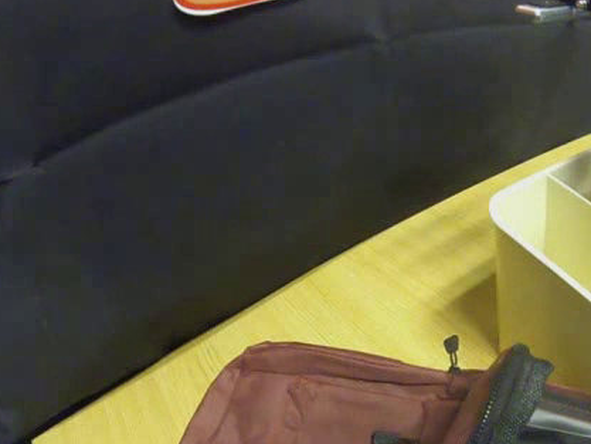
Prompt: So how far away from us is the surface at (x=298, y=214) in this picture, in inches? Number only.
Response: 19.9

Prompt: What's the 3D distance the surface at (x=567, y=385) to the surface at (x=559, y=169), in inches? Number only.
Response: 8.7

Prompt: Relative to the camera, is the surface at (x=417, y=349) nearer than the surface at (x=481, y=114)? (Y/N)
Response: Y

